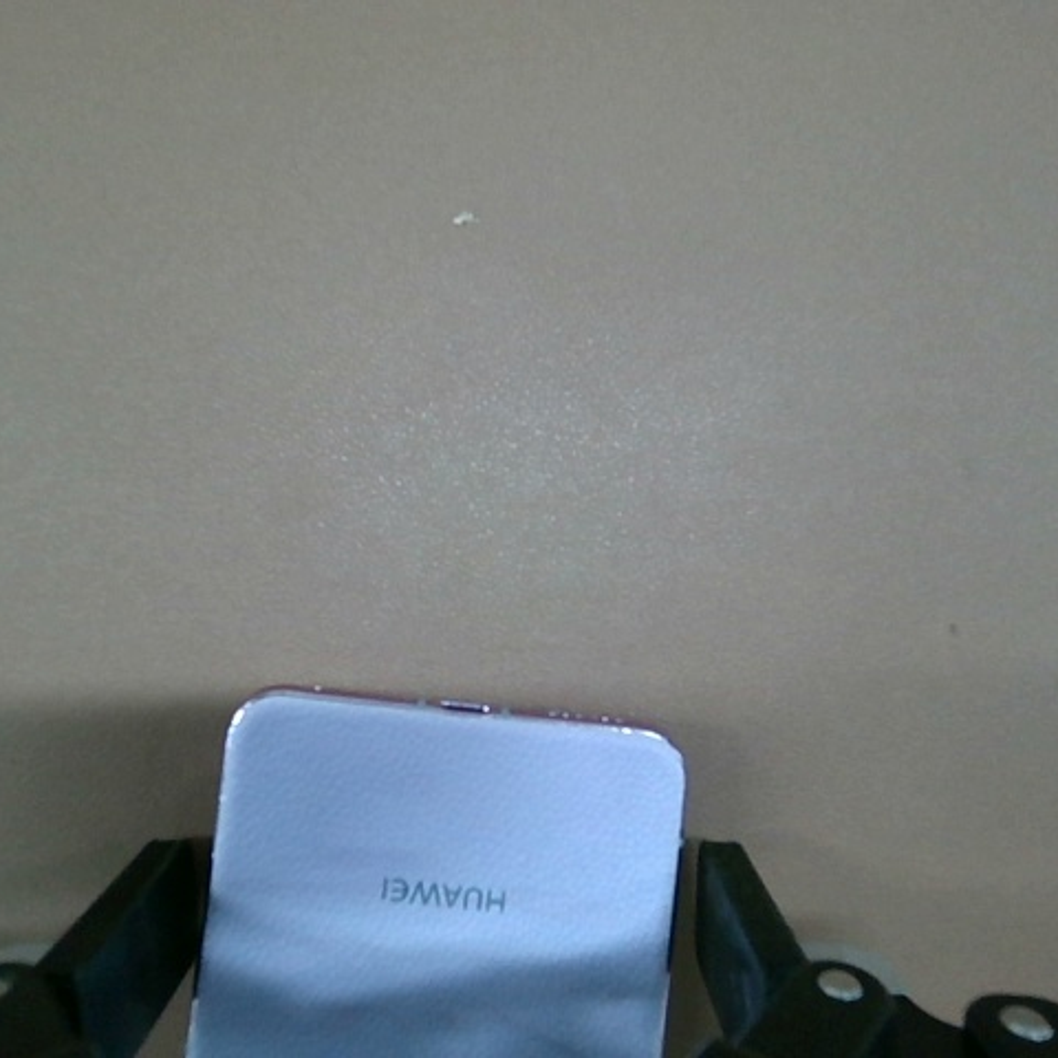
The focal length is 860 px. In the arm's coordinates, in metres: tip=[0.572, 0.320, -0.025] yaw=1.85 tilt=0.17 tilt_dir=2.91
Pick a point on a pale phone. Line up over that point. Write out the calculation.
Pale phone: at (441, 880)
Going straight down, the gripper lands at: (447, 861)
Error right in the image ≈ -0.001 m
Error up in the image ≈ 0.008 m, ignoring height (the point only appears below the landing spot because of the viewpoint)
Image right, in the arm's axes = (cos(yaw), sin(yaw)) = (cos(1.85), sin(1.85)) = (-0.276, 0.961)
Image up, in the arm's axes = (-sin(yaw), cos(yaw)) = (-0.961, -0.276)
Move = error right · image right + error up · image up = -0.001 · (-0.276, 0.961) + 0.008 · (-0.961, -0.276) = (-0.007, -0.003) m
New position = tip + move = (0.572, 0.320) + (-0.007, -0.003) = (0.565, 0.317) m
Length of the move = √((-0.007)² + (-0.003)²) = 0.008 m
Lined up before the move (within 0.02 m)? 0.008 < 0.02, so yes
